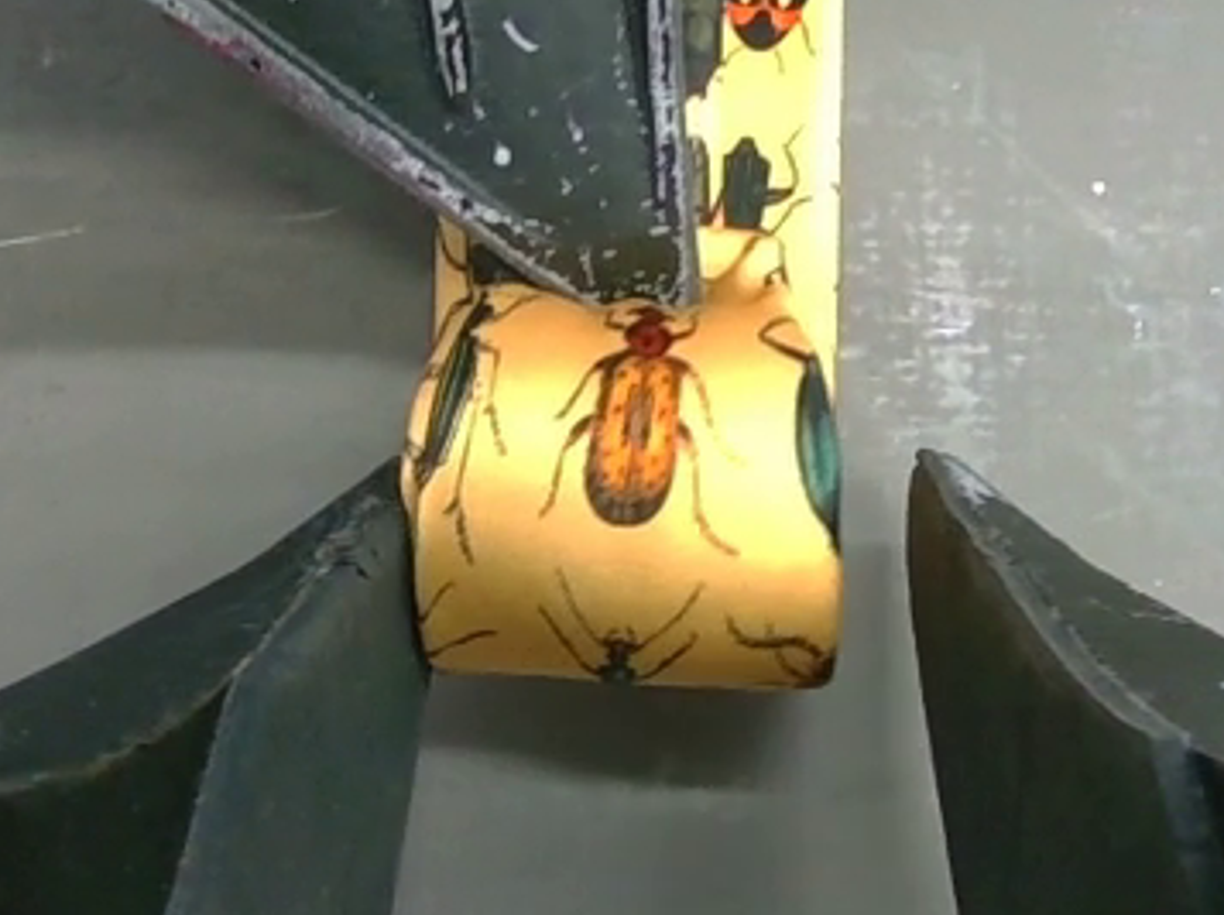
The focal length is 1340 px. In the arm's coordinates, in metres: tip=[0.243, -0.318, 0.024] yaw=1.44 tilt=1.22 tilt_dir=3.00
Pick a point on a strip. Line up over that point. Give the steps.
Strip: at (625, 471)
Going straight down, the gripper lands at: (670, 493)
Error right in the image: about -0.005 m
Error up in the image: about -0.003 m
Image right, in the arm's axes = (cos(yaw), sin(yaw)) = (cos(1.44), sin(1.44)) = (0.130, 0.991)
Image up, in the arm's axes = (-sin(yaw), cos(yaw)) = (-0.991, 0.130)
Move = error right * image right + error up * image up = -0.005 * (0.130, 0.991) + (-0.003) * (-0.991, 0.130) = (0.002, -0.005) m
Target = tip + move = (0.243, -0.318) + (0.002, -0.005) = (0.245, -0.323) m
Length of the move = sqrt(0.002^2 + (-0.005)^2) = 0.005 m
Lined up before moving (within 0.02 m)? 0.005 < 0.02, so yes
